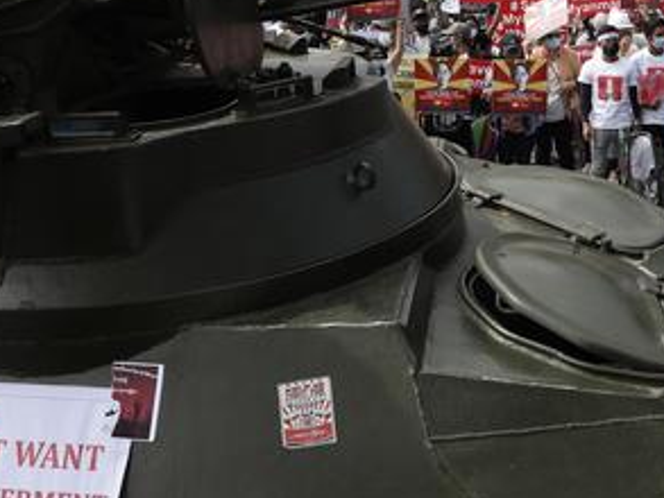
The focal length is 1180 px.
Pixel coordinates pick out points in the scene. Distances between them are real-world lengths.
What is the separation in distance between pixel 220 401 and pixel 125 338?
1.20 feet

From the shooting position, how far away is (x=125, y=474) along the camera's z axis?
3.63m

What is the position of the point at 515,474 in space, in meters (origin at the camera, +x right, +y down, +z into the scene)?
(0.54, 0.66, 3.45)

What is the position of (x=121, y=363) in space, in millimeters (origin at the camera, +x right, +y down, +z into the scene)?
(-638, 347, 3690)

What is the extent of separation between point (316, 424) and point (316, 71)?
1817mm

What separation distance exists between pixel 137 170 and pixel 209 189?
259 mm

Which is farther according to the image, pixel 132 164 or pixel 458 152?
pixel 458 152

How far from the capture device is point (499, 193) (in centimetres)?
558

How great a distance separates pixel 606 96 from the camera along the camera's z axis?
12.7 meters

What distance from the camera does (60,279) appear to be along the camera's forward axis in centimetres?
375

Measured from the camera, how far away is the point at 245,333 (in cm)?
363

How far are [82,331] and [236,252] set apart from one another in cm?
52

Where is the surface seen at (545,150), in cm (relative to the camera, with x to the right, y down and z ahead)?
(254, -118, 1391)

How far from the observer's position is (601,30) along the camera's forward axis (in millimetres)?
14789

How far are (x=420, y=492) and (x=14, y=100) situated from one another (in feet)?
5.98

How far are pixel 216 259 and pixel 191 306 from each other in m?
0.18

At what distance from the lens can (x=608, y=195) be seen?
18.3 ft

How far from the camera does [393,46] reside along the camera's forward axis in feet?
49.5

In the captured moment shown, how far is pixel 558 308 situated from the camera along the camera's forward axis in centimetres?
380

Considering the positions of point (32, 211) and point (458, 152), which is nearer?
point (32, 211)
